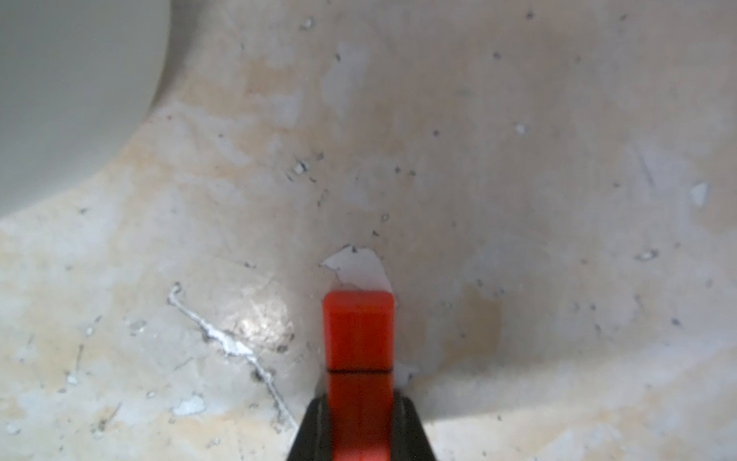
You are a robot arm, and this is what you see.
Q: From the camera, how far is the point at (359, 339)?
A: 7.9 centimeters.
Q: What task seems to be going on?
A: Gripping or moving a small object
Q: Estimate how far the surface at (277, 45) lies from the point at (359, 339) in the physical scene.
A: 6.2 centimeters.
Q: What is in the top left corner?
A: It is part of a smooth, pale object with a rounded edge.
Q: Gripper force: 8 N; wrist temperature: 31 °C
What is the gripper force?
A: 8 N
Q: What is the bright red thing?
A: It is a small, narrow block-like object with a dark line across it.
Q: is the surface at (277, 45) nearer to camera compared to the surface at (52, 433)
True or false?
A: True.
